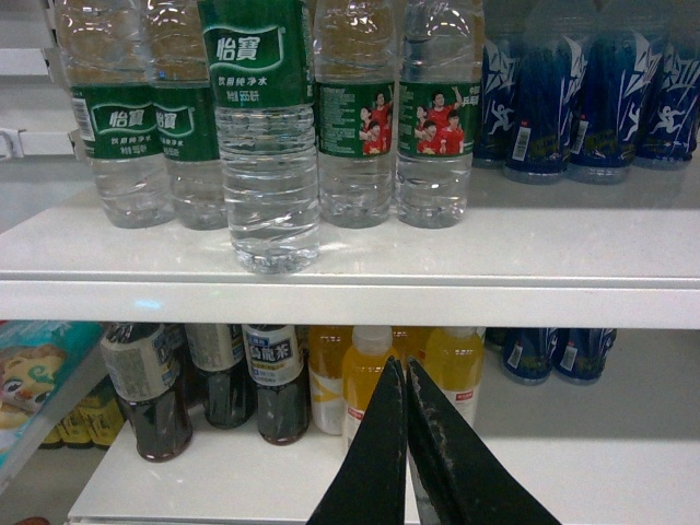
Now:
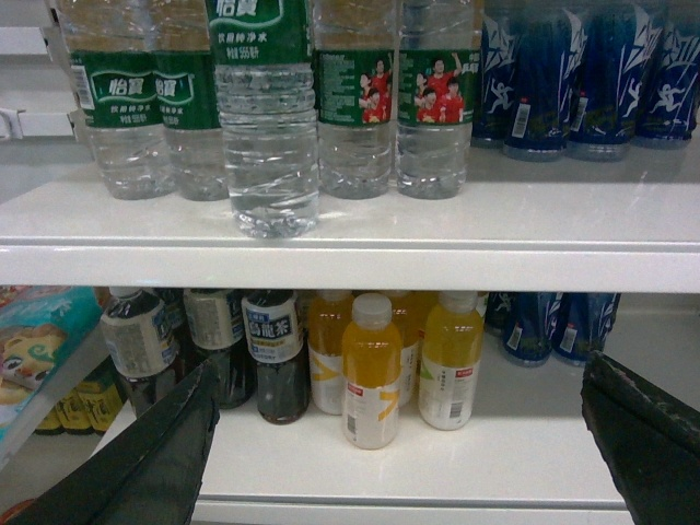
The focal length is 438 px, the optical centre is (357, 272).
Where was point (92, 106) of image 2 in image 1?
[92, 138]
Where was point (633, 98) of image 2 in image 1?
[634, 123]
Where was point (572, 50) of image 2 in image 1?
[572, 75]
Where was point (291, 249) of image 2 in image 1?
[292, 286]
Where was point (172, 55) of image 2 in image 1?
[172, 87]
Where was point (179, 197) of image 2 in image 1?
[179, 225]
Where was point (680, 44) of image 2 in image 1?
[680, 67]
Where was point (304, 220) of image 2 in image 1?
[305, 252]
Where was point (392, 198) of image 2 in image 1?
[392, 227]
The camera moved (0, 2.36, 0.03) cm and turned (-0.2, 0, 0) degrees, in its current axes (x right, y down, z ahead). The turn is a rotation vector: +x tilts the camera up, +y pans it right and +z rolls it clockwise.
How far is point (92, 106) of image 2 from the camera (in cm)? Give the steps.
Same point in image 1: (92, 138)
Lens distortion: small
Corrected for the turn = (92, 138) rotated by (0.2, 0, 0) degrees = (92, 136)
Disparity in y = 136 - 106 = 30 px
Pixels from centre = 136 - 272 = -136 px
Depth = (focal length * move down - pixels from centre * move ahead) / disparity = (438 * 2.36 - (-136) * 0.03) / 30 = (1033.68 - (-4.08)) / 30 = 1037.76 / 30 = 34.6 cm
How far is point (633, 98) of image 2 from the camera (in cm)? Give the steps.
Same point in image 1: (634, 123)
Lens distortion: small
Corrected for the turn = (634, 123) rotated by (0.2, 0, 0) degrees = (634, 121)
Disparity in y = 121 - 98 = 23 px
Pixels from centre = 121 - 272 = -151 px
Depth = (focal length * move down - pixels from centre * move ahead) / disparity = (438 * 2.36 - (-151) * 0.03) / 23 = (1033.68 - (-4.53)) / 23 = 1038.21 / 23 = 45.1 cm
